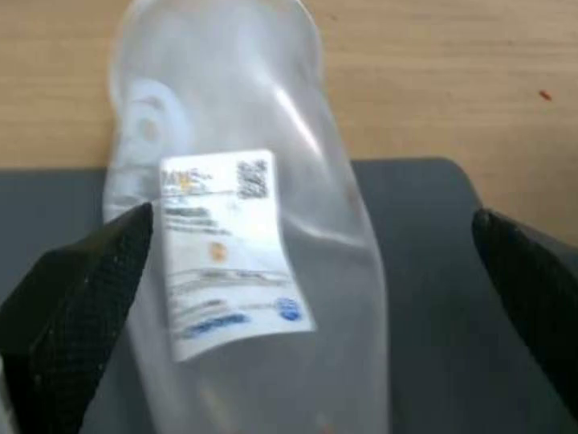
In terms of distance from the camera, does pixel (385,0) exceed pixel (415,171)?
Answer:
Yes.
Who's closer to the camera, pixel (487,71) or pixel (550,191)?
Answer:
Pixel (550,191).
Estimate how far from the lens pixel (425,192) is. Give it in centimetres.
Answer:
Roughly 22.6 cm.
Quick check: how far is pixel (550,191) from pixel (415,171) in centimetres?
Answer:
Roughly 8.6 cm.
